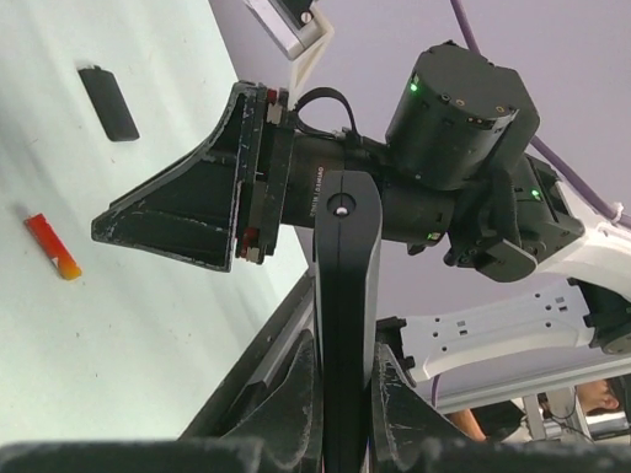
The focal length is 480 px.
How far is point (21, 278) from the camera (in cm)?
26.9
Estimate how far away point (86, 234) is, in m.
0.327
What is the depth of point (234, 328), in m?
0.494
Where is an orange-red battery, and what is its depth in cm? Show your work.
Position in the image: (36, 224)
Opposite edges: (32, 216), (74, 278)
Size in pixels = sqrt((74 - 32)^2 + (278 - 216)^2) = 75 px
Actual size ≈ 4.3 cm
Distance from the camera = focal length * actual size / size in pixels = 480 * 4.3 / 75 = 27.5 cm
